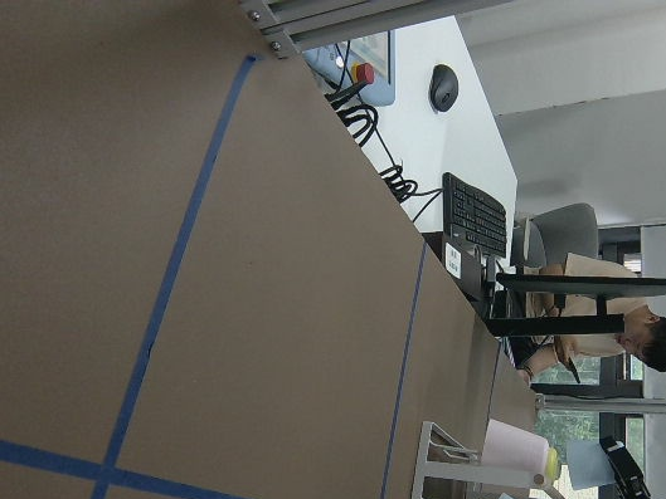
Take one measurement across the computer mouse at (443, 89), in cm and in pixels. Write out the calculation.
Actual size ≈ 9.3 cm
Edges: (443, 64), (443, 111)
Size in pixels = 111 − 64 = 47 px
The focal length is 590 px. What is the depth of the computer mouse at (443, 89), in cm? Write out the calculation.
Distance = focal length × actual size / size in pixels = 590 × 9.3 / 47 = 116.7 cm
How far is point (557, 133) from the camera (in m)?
2.406
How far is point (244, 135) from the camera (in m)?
0.486
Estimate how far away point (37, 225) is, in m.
0.324
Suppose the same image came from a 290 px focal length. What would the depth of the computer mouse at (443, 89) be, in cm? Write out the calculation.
Distance = focal length × actual size / size in pixels = 290 × 9.3 / 47 = 57.4 cm
